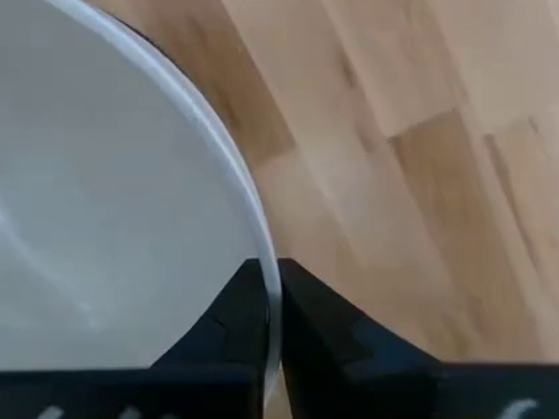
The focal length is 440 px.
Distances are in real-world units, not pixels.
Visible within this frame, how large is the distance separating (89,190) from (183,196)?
37mm

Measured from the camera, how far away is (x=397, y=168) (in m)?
0.252

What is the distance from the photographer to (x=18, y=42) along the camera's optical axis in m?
0.108

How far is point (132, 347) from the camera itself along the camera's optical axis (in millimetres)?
146

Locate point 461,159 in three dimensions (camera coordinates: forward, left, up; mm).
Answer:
(249, -98, 28)

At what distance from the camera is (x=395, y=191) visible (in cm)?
25.7

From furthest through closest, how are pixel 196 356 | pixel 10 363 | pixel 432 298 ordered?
pixel 432 298
pixel 10 363
pixel 196 356

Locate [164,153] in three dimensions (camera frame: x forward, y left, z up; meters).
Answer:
(0.124, 0.033, 0.016)

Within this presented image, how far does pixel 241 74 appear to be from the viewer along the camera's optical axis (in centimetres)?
23.6

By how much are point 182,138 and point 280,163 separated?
13.8cm

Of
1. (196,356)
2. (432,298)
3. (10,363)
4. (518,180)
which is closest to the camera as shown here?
(196,356)

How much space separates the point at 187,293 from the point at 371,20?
0.169 m

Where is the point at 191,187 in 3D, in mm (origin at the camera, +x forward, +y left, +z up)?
(124, 26, 6)

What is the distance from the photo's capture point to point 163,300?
141mm

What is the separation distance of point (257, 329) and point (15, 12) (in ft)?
0.322

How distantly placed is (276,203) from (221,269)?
13.9 centimetres

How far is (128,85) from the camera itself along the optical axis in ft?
0.371

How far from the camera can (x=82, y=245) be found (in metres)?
0.148

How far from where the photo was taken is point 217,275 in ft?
0.417

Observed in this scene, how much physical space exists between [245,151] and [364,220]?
0.081 m

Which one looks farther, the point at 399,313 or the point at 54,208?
the point at 399,313

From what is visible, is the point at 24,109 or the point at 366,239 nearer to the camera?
the point at 24,109

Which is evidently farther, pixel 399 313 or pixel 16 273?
pixel 399 313
